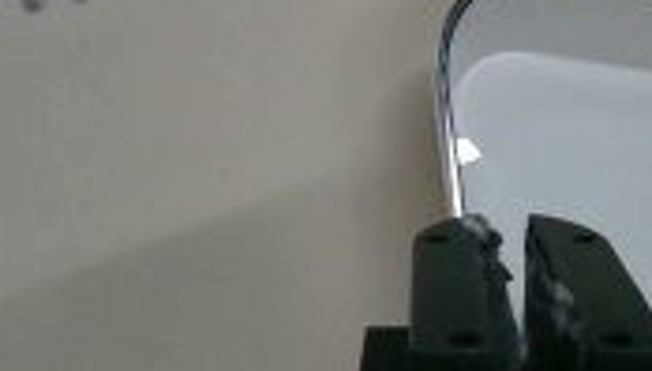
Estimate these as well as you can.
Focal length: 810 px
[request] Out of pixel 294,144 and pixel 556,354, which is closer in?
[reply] Pixel 556,354
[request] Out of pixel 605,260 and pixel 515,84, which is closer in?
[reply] Pixel 605,260
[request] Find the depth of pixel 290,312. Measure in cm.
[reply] Approx. 13.4 centimetres
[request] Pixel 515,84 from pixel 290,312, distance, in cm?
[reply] Approx. 7.0 centimetres
